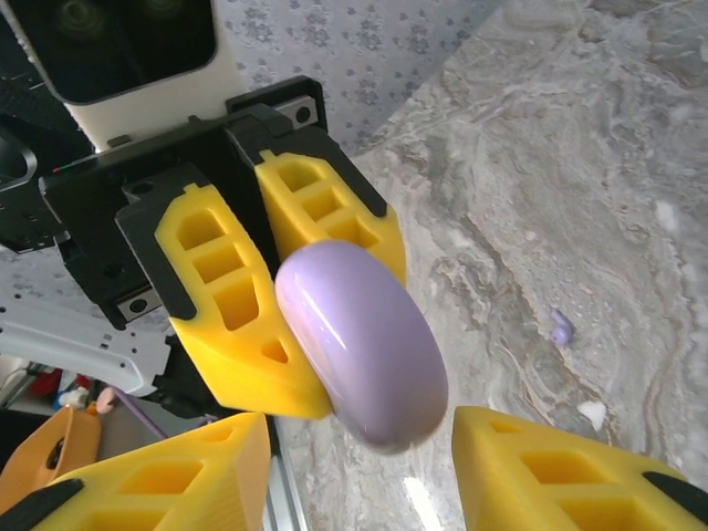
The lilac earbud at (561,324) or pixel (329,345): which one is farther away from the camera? the lilac earbud at (561,324)
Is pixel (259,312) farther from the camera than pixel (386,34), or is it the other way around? pixel (386,34)
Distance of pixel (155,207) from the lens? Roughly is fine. 4 inches
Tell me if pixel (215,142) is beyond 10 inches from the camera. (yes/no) no
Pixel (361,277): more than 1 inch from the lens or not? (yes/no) yes
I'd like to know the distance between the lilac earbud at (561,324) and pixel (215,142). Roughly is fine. 13 inches
